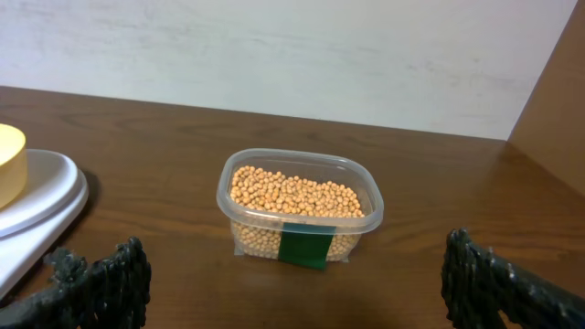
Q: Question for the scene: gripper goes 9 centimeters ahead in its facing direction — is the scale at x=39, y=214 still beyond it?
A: yes
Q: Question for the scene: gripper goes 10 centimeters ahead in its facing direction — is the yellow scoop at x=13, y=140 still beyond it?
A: yes
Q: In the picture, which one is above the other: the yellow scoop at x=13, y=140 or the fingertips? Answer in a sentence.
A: In the picture, the yellow scoop at x=13, y=140 is above the fingertips.
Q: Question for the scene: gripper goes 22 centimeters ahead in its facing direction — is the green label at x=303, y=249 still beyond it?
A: no
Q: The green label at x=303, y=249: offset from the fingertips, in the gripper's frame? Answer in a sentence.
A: Using the gripper's own axes, the move from the fingertips to the green label at x=303, y=249 is 12 millimeters right, 117 millimeters down and 146 millimeters forward.
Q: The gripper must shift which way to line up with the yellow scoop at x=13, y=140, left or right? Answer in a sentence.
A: Relative to the gripper, the yellow scoop at x=13, y=140 is on the left.
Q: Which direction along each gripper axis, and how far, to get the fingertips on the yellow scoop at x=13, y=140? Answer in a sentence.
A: The TCP reaches the yellow scoop at x=13, y=140 after a tool-frame translation of 260 millimeters left, 24 millimeters down and 185 millimeters forward.
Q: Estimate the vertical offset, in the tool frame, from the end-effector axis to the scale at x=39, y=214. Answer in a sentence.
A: The gripper's vertical error to the scale at x=39, y=214, expressed in its own frame, is 83 millimeters down.
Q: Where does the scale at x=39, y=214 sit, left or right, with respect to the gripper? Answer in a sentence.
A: Aligning the TCP with the scale at x=39, y=214 requires a shift to the left.
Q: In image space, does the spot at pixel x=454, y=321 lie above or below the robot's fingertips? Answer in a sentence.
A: In the frame, the spot at pixel x=454, y=321 is below the robot's fingertips.
